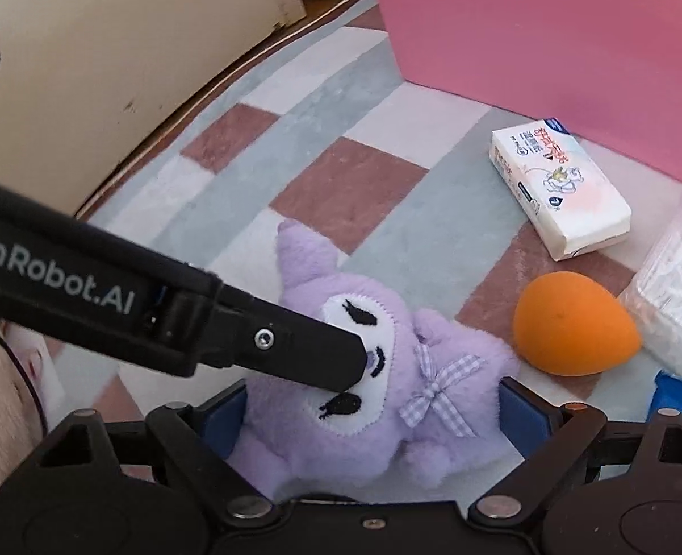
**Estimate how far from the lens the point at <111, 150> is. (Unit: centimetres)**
34.1

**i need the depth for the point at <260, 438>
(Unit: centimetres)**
12.7

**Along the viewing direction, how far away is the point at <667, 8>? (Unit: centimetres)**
11.1

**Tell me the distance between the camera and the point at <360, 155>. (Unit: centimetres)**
25.4

